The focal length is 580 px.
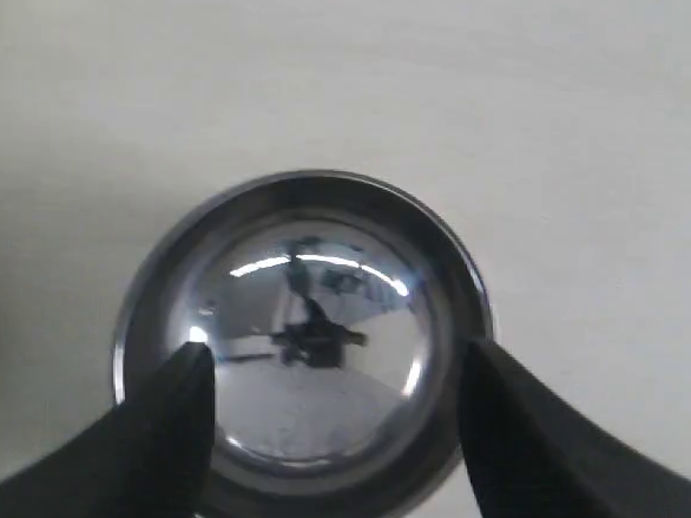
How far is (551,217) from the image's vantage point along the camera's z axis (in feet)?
0.948

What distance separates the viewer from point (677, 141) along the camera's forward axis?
29.7cm

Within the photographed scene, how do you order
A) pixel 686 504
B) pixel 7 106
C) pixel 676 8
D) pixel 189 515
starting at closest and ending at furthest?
pixel 686 504 < pixel 189 515 < pixel 7 106 < pixel 676 8

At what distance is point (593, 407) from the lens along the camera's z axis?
292 millimetres

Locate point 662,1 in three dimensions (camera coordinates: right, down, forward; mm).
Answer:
(163, -133, 296)

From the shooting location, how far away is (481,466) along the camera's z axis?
0.344 feet

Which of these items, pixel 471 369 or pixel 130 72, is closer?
pixel 471 369

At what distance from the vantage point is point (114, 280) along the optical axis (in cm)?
26.1

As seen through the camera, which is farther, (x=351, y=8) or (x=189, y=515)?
(x=351, y=8)

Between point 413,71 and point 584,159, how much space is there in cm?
9.7

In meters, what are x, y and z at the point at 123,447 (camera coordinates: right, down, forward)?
(-0.029, 0.024, 0.078)

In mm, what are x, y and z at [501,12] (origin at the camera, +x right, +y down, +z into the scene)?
(78, -123, 286)

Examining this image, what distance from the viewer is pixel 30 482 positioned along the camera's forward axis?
0.226ft

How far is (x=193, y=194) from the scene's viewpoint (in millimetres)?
265

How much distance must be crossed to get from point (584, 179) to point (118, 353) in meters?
0.228

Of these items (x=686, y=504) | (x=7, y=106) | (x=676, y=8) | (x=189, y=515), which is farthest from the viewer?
(x=676, y=8)

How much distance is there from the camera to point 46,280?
0.257 meters

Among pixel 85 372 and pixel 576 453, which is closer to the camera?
pixel 576 453

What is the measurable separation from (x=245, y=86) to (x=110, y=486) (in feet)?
0.749

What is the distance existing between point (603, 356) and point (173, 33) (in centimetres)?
25.8

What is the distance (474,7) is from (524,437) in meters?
0.252

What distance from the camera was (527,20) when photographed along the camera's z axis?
28.7 cm

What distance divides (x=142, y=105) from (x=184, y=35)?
0.038 m
